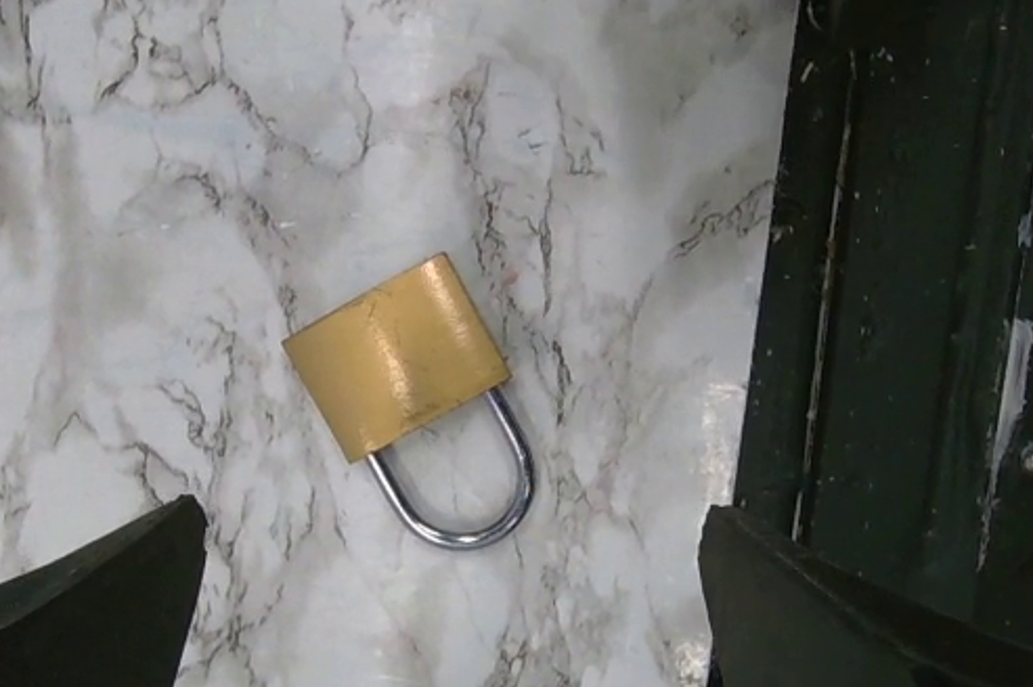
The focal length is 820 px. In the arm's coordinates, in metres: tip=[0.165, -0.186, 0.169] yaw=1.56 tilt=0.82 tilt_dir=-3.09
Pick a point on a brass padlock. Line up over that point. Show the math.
Brass padlock: pixel (405, 352)
Where the gripper would land: (500, 452)
Error right in the image ≈ -0.031 m
Error up in the image ≈ 0.036 m
Image right, in the arm's axes = (cos(yaw), sin(yaw)) = (cos(1.56), sin(1.56)) = (0.011, 1.000)
Image up, in the arm's axes = (-sin(yaw), cos(yaw)) = (-1.000, 0.011)
Move = error right × image right + error up × image up = -0.031 × (0.011, 1.000) + 0.036 × (-1.000, 0.011) = (-0.036, -0.031) m
Goal = tip + move = (0.165, -0.186) + (-0.036, -0.031) = (0.129, -0.217) m
Distance to move = √((-0.036)² + (-0.031)²) = 0.048 m
Lined up already (within 0.02 m)? 0.048 ≥ 0.02, so no
